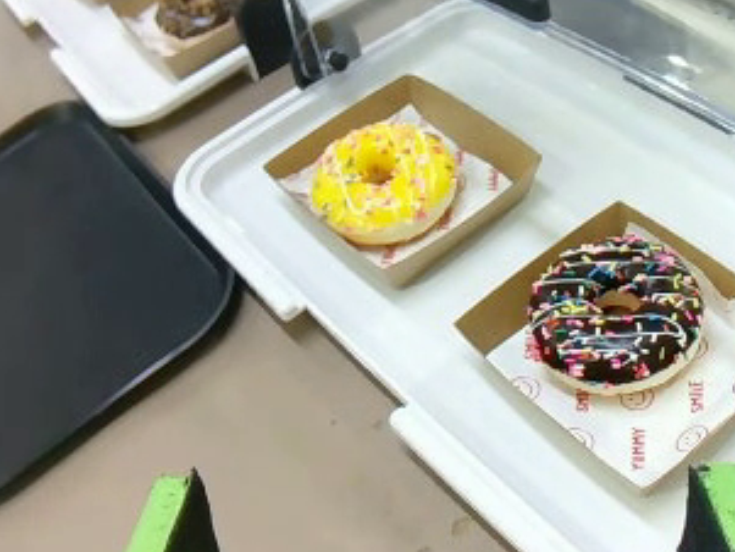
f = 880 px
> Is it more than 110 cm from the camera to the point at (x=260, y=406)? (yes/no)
No.
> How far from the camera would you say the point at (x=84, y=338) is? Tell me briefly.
57.6 cm from the camera.
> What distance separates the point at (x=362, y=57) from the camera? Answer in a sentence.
It's roughly 66.7 cm from the lens.
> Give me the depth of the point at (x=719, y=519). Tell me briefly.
Somewhere near 12.4 cm.
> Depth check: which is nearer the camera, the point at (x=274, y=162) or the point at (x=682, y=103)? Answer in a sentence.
The point at (x=682, y=103) is closest.
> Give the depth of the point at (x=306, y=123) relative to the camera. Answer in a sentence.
I'd estimate 65.4 cm.
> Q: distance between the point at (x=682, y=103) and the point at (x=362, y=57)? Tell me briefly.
37.6 cm
